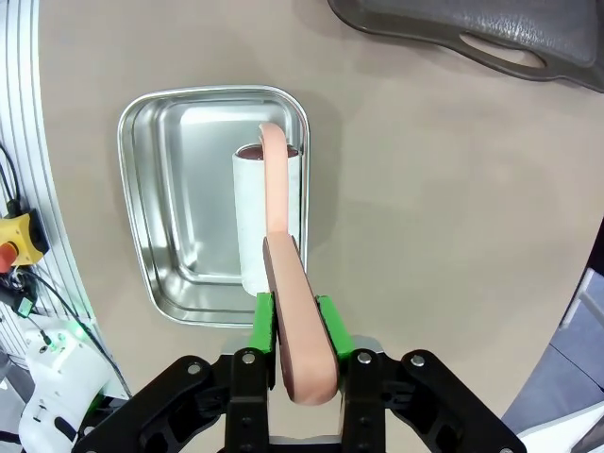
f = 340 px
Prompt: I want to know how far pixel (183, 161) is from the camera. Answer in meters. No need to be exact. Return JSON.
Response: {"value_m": 0.27}

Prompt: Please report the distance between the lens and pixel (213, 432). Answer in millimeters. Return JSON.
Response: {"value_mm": 452}

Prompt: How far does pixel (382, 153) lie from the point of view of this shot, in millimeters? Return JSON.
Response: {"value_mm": 265}

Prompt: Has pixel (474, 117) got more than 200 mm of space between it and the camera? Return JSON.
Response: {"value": true}

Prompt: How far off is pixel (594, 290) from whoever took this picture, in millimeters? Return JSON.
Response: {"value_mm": 1419}

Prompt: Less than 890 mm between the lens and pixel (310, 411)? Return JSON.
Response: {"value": true}

